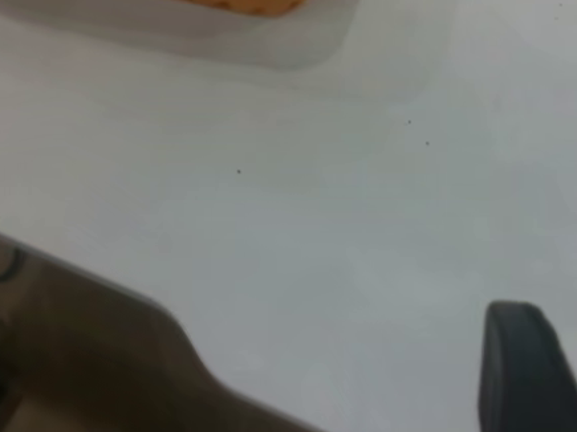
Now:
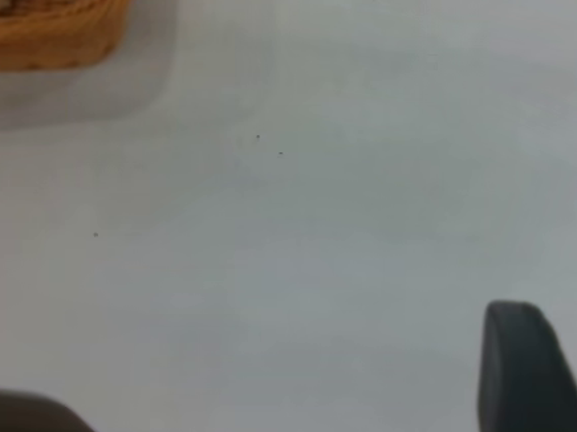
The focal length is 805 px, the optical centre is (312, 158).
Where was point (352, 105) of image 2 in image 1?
[511, 116]
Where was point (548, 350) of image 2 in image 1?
on the gripper
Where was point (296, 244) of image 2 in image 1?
[423, 234]
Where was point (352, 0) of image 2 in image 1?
[536, 16]
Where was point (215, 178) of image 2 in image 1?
[361, 151]
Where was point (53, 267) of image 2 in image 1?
[194, 191]
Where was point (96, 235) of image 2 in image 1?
[239, 173]
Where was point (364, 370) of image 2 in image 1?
[459, 372]
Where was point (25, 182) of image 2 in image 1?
[188, 108]
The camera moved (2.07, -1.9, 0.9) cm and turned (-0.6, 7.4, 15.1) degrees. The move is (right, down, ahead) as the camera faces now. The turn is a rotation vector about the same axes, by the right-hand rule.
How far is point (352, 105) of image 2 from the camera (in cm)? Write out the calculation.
In image 1: (511, 116)
Lens distortion: small
With the camera's turn undone = (511, 116) rotated by (0.6, -7.4, -15.1) degrees = (386, 73)
Shift in x = 386 - 352 = 34 px
Pixels from centre = 386 - 312 = 74 px
Depth = (focal length × move right - pixels from centre × move ahead) / shift = (805 × 2.07 - 74 × 0.9) / 34 = (1666.35 - 66.6) / 34 = 1599.75 / 34 = 47.1 cm
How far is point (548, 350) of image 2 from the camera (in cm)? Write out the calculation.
In image 1: it moves with the camera, so can't triangulate
Estimated depth ≈ 10.7 cm
